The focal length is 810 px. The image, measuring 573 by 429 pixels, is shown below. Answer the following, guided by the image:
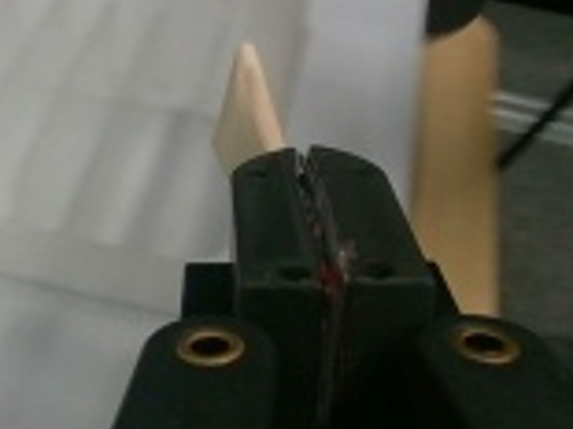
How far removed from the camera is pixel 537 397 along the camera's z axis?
69 mm

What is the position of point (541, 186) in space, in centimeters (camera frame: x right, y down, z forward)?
(39.3, -4.4, 127.7)

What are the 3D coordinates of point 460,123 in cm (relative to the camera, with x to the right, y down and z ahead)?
(9.8, -5.2, 46.6)

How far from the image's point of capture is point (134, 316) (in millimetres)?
338

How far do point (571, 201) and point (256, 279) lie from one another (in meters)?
1.263

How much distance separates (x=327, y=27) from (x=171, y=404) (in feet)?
1.411

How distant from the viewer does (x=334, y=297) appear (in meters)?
0.081

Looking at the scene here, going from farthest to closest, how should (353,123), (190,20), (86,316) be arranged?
1. (353,123)
2. (190,20)
3. (86,316)

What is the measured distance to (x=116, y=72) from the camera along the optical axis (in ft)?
1.284

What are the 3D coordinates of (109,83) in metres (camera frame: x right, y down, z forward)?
(-0.089, -0.065, 0.393)

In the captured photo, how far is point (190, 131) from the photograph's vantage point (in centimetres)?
40.0

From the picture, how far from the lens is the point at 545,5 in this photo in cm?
135.3

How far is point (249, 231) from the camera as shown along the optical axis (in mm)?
91

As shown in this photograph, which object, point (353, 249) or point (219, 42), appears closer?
point (353, 249)

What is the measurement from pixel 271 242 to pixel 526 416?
0.110 feet

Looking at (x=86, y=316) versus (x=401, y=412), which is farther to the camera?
(x=86, y=316)

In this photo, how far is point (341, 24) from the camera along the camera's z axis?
480 millimetres

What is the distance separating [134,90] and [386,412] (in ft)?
1.103

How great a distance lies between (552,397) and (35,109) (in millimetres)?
324

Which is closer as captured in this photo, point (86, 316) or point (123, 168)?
point (86, 316)

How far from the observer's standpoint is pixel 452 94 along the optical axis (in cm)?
48.2

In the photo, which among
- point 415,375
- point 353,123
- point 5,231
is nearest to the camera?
point 415,375

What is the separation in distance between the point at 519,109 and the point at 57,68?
1.116 meters
